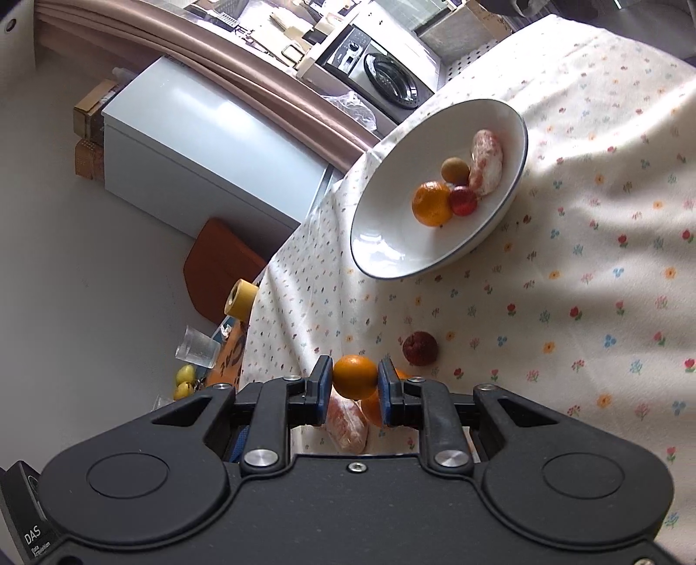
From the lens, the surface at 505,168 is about 9.4in away.
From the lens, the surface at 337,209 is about 19.0in away.
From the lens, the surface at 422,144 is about 13.0in away.
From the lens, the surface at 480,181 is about 9.6in away.
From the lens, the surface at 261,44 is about 48.3in away.
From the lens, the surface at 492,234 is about 9.4in away.
